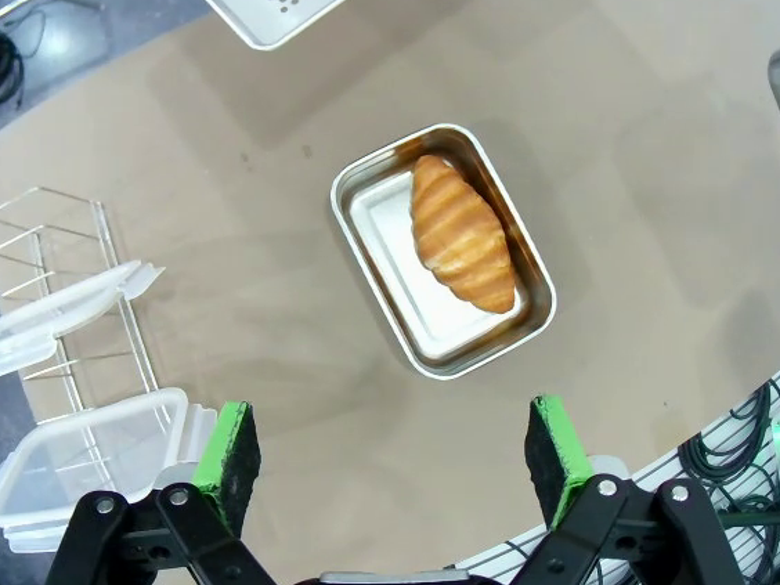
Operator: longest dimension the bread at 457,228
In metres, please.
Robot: 0.120 metres.
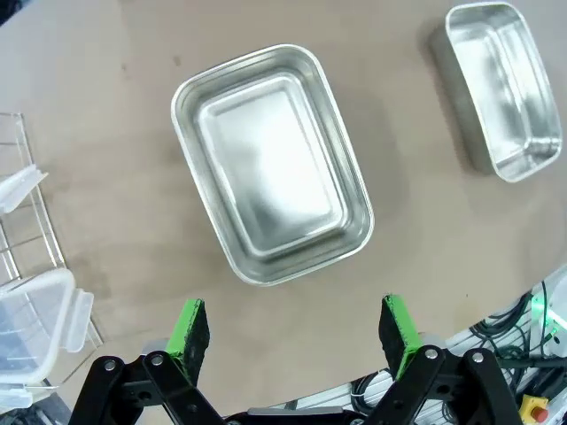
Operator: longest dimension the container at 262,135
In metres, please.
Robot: 0.186 metres.
